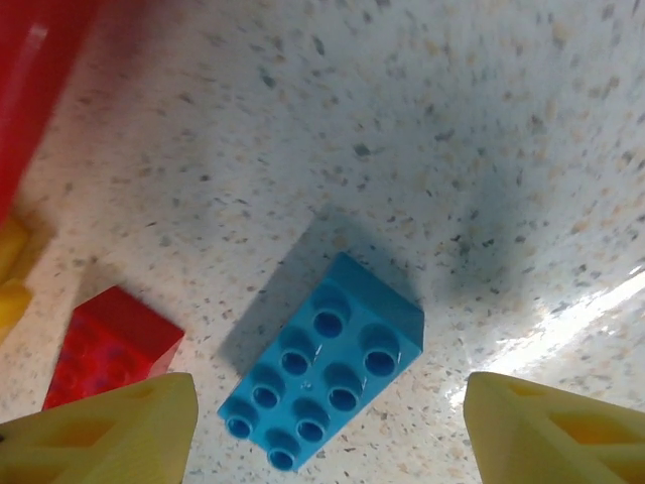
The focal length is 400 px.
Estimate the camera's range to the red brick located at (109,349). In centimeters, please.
12.7 cm

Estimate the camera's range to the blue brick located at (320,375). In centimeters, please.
10.9 cm

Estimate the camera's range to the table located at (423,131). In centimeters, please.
10.0 cm

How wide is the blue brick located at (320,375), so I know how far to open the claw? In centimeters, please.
3.1 cm

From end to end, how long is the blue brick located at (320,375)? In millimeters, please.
64 mm

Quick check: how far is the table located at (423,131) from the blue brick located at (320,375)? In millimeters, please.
71 mm

